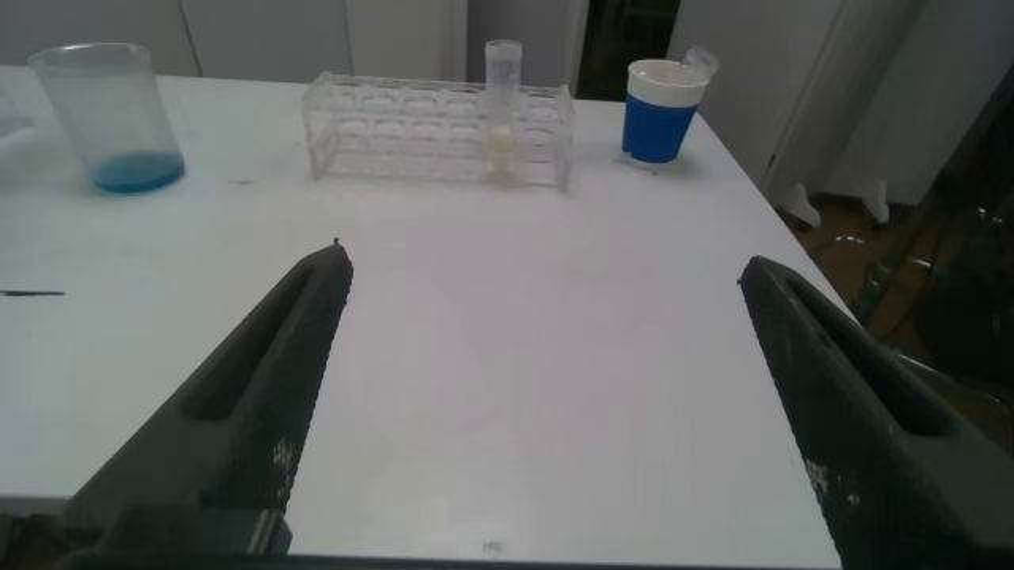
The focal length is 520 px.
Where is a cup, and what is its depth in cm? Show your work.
Position in the image: (97, 76)
Opposite edges: (84, 44), (131, 192)
Apparent size = √((131 - 84)² + (192 - 44)²) = 155 px
Real size ≈ 12.2 cm
Distance = focal length × real size / apparent size = 520 × 12.2 / 155 = 40.9 cm
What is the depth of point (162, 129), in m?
0.43
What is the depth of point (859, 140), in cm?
177.0
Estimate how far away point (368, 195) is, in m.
0.46
